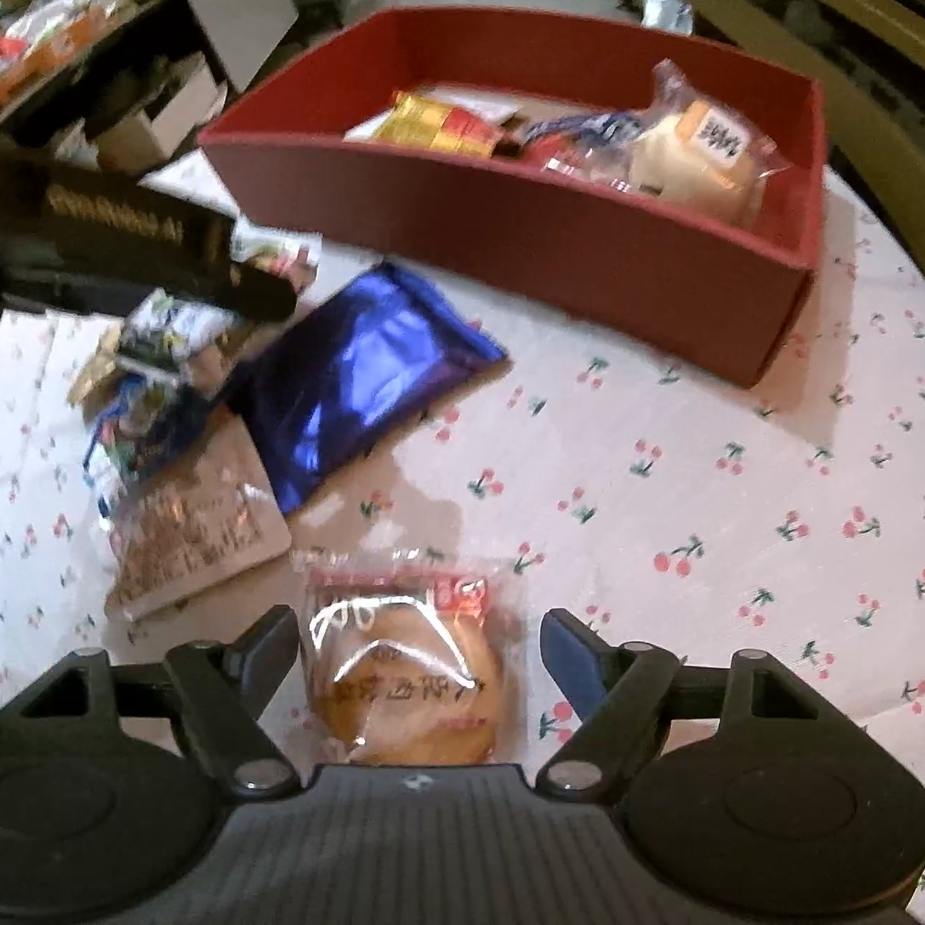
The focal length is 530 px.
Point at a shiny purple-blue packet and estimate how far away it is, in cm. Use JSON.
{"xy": [375, 354], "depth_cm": 20.3}
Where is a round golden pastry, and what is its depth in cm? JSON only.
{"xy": [395, 708], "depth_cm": 12.3}
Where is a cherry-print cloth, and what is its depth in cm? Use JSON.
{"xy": [805, 515], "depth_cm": 15.6}
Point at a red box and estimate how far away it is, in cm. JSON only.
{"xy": [703, 290], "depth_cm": 15.0}
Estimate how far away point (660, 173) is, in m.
0.184
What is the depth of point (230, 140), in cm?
20.5
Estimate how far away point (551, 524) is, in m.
0.177
